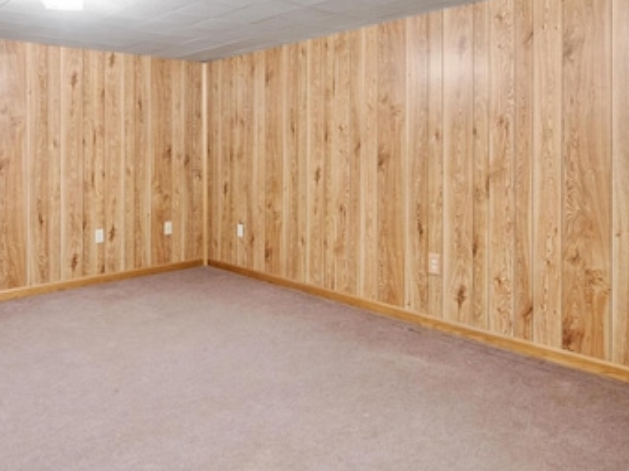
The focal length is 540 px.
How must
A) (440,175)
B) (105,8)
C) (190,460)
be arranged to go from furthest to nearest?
1. (440,175)
2. (105,8)
3. (190,460)

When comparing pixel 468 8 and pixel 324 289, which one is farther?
pixel 324 289

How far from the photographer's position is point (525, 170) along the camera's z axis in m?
3.55

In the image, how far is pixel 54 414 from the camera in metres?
2.60

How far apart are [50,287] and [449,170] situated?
3.58 meters

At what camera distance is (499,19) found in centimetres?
352

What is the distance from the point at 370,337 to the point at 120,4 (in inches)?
111

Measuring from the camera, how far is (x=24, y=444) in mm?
2338

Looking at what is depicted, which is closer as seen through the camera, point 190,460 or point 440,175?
point 190,460

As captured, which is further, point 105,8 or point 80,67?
point 80,67

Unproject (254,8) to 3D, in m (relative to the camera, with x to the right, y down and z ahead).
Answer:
(-0.42, -1.58, 3.51)

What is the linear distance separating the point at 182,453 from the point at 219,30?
315cm

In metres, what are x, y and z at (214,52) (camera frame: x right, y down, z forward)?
(-1.02, -1.85, 5.10)

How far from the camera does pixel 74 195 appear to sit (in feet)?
15.8

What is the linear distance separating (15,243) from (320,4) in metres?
3.30

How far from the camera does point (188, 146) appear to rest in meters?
5.74

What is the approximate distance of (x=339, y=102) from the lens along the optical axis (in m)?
4.51

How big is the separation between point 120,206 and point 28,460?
3315 mm

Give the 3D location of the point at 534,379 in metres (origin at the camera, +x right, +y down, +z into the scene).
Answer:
(1.18, 0.77, 3.30)

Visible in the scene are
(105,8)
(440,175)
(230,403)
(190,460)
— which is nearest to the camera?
(190,460)

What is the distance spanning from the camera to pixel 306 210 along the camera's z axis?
4941mm

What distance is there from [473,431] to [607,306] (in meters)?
1.25

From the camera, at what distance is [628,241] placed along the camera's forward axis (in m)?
3.24
